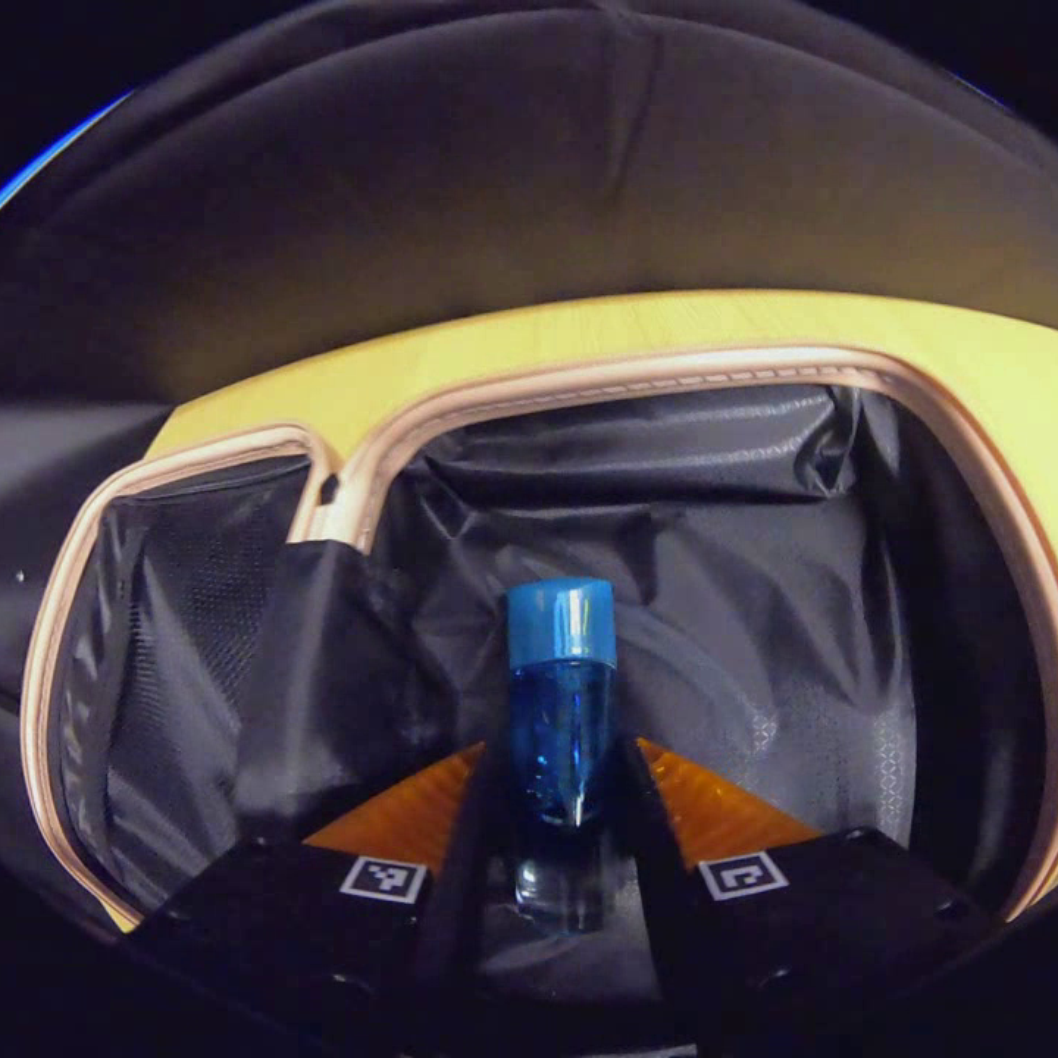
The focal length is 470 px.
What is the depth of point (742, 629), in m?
0.163
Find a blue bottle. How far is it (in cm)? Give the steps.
Position in the image: (560, 612)
Edge pixels: (510, 704), (612, 704)
Apparent size = 612 − 510 = 102 px
Real size ≈ 3.2 cm
Depth = focal length × real size / apparent size = 470 × 3.2 / 102 = 14.7 cm
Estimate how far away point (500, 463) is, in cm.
18.3
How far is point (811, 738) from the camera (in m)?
0.134
